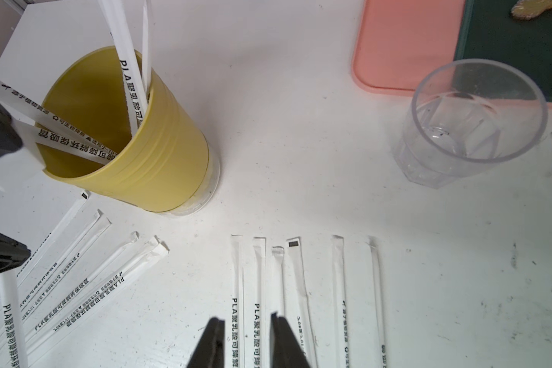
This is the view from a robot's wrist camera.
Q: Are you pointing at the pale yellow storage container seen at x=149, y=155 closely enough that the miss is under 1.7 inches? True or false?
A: false
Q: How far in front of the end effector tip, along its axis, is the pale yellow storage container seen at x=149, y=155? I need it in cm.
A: 12.7
